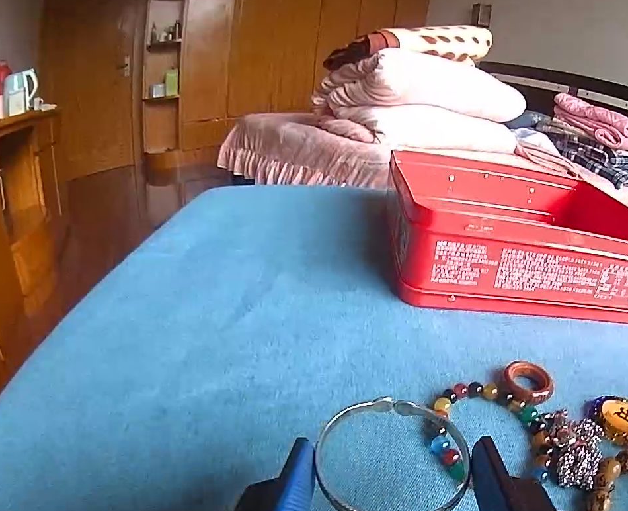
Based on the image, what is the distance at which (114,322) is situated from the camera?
0.812 ft

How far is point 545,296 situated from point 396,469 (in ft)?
0.57

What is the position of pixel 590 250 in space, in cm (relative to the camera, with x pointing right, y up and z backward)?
(18.3, 1.2, -22.9)

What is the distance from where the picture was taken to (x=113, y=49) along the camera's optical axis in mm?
3065

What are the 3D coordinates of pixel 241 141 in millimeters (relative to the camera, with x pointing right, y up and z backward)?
(-414, 637, -2188)

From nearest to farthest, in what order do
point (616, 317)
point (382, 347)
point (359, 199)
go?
point (382, 347) → point (616, 317) → point (359, 199)

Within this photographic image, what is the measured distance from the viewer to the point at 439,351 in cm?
21.7

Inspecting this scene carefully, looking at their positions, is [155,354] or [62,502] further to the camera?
[155,354]

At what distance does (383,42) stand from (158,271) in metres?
1.09

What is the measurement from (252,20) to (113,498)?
361.8 centimetres

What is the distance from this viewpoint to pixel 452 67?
47.27 inches

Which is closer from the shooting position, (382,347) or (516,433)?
(516,433)

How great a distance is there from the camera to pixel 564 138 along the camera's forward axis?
165.4 cm

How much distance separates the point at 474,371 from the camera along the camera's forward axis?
200 millimetres

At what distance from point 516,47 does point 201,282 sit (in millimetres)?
3413

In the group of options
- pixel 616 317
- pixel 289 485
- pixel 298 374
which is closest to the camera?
pixel 289 485

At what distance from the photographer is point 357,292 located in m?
0.28

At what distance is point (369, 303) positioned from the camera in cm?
26.6

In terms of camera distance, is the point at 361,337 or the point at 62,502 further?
the point at 361,337

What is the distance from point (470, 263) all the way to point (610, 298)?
0.12m

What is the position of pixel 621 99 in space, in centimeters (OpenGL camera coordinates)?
(189.4, 116.8, -197.5)

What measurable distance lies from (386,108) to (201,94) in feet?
7.97

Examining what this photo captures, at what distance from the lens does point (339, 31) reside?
335.9 centimetres
